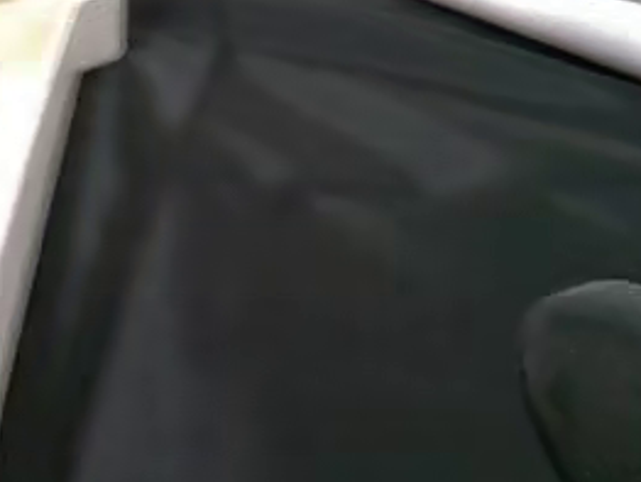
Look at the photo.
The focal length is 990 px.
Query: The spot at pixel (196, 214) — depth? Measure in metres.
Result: about 0.327m
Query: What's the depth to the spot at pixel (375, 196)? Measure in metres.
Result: about 0.344m
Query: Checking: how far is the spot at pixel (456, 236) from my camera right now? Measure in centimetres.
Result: about 32.1cm
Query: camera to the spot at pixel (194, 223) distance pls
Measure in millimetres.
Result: about 320mm
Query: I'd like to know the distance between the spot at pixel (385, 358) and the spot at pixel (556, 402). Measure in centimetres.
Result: about 16.5cm
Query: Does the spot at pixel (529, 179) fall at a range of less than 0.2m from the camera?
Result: no
